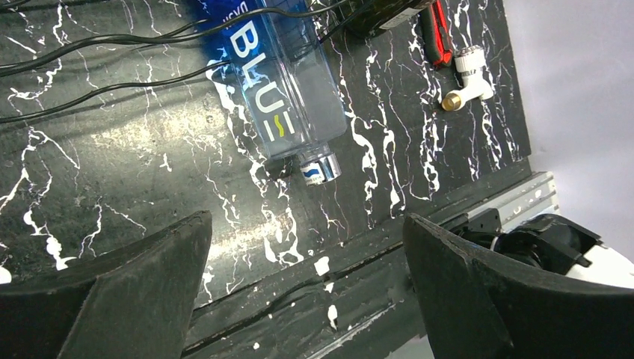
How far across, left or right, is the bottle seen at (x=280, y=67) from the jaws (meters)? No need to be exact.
Compared with the fingertips, the bottle seen at (x=280, y=67) sits off to the side by 0.02 meters to the left.
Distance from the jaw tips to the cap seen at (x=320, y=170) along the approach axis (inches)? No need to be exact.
Counting only the direction the gripper points, the cap seen at (x=320, y=170) is ahead of the jaw tips by 4 inches.
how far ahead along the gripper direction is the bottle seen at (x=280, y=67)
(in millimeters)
The fingertips would draw even with the bottle seen at (x=280, y=67) after a forward move of 144 millimeters.
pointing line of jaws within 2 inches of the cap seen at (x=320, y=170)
no
